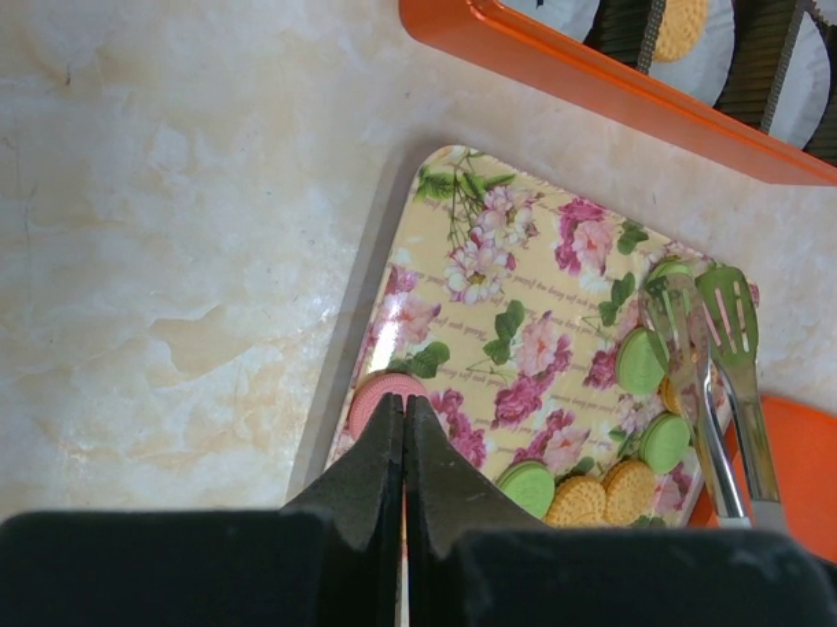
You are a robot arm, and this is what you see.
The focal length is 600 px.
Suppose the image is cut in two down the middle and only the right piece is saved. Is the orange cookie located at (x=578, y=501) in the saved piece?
Yes.
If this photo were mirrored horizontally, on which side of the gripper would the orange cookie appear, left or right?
Left.
